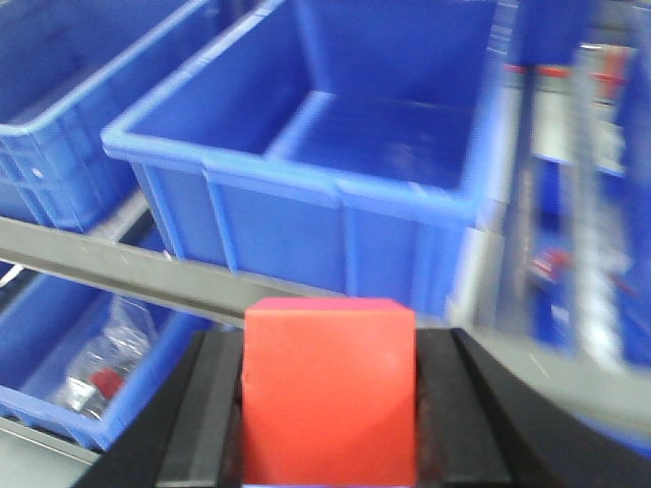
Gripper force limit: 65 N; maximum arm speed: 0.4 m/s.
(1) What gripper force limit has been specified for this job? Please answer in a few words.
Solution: 65 N
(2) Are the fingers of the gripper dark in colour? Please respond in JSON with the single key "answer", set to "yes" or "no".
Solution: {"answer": "yes"}
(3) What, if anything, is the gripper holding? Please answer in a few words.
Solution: A red block
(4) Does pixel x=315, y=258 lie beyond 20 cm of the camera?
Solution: Yes
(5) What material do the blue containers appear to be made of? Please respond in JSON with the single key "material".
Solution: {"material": "plastic"}
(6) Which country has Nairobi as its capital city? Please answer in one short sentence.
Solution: Nairobi is the capital city of Kenya.
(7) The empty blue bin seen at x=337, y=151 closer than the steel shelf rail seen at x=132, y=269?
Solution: No
